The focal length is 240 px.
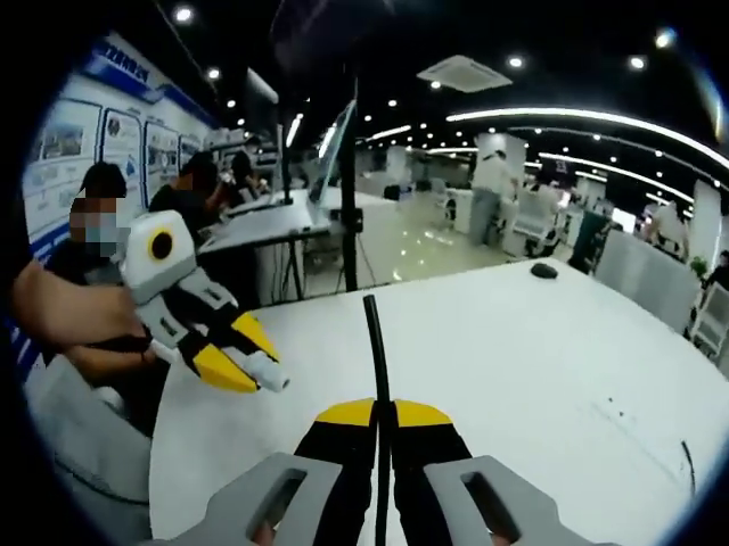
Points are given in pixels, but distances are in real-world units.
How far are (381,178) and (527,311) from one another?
3017mm

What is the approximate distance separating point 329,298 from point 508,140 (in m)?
6.101

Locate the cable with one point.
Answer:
(374, 340)

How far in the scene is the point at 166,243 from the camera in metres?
0.148

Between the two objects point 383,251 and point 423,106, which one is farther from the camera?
point 423,106

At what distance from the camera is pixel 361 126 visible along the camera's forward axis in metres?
4.891

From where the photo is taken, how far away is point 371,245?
78.44 inches

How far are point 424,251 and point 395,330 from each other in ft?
9.692

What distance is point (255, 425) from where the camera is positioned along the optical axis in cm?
21.8

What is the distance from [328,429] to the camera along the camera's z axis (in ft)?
0.237

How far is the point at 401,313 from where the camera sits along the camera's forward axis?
17.53 inches

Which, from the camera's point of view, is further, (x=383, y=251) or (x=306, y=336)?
(x=383, y=251)

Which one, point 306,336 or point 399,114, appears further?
point 399,114

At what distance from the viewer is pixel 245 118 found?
0.870 metres

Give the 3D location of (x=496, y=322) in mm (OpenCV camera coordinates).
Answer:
(232, 76, 411)

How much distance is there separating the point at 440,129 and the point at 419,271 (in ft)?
14.229

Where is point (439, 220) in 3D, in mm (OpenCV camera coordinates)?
(1274, -1211, 4453)

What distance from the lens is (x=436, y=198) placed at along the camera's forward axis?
4.496 meters
